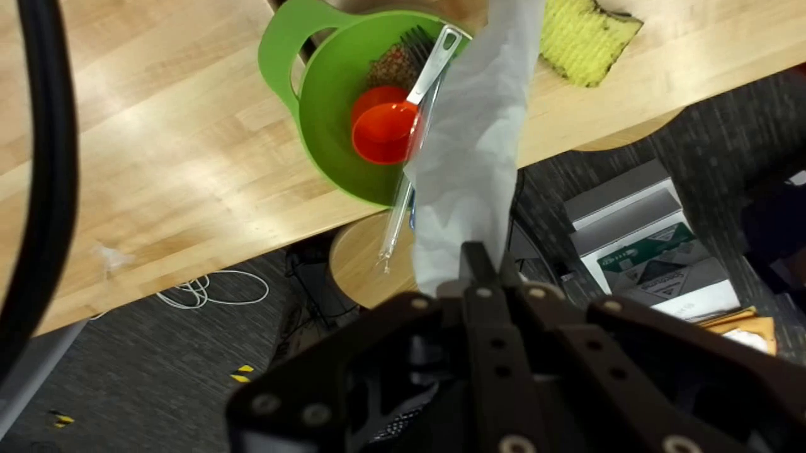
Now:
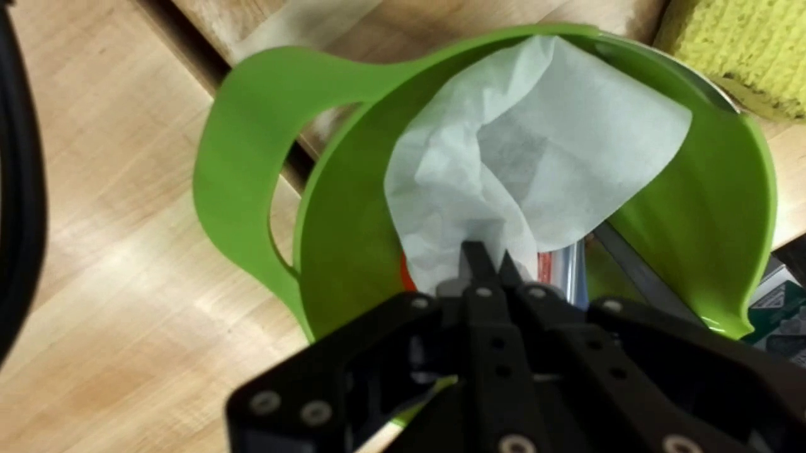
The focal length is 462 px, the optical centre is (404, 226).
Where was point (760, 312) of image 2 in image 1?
[652, 242]
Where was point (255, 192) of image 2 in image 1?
[284, 59]
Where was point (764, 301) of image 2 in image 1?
[657, 235]
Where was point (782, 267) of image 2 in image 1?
[679, 210]
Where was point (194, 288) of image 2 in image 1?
[232, 110]
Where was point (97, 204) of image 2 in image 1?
[186, 48]
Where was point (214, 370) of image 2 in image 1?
[235, 164]
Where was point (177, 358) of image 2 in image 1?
[215, 152]
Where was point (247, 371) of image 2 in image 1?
[255, 169]
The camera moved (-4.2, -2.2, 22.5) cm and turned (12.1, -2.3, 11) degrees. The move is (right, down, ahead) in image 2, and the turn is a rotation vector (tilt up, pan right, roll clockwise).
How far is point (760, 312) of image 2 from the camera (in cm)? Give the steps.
Same point in image 1: (652, 242)
Lens distortion: small
With the camera's turn undone = (652, 242) rotated by (-12.1, 2.3, -11) degrees = (689, 290)
Parallax in x = 689 - 760 = -71 px
Pixels from centre = 689 - 404 = 285 px
Depth = (focal length × move right - pixels from centre × move ahead) / parallax = (462 × (-4.2) - 285 × 22.5) / (-71) = (-1940.4 - 6412.5) / (-71) = -8352.9 / (-71) = 117.6 cm
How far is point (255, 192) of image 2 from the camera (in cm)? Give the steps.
Same point in image 1: (284, 59)
Lens distortion: small
With the camera's turn undone = (284, 59) rotated by (-12.1, 2.3, -11) degrees = (290, 186)
Parallax in x = 290 - 255 = 35 px
Pixels from centre = 290 - 404 = -114 px
Depth = (focal length × move right - pixels from centre × move ahead) / parallax = (462 × (-4.2) - (-114) × 22.5) / 35 = (-1940.4 - (-2565)) / 35 = 624.6 / 35 = 17.8 cm
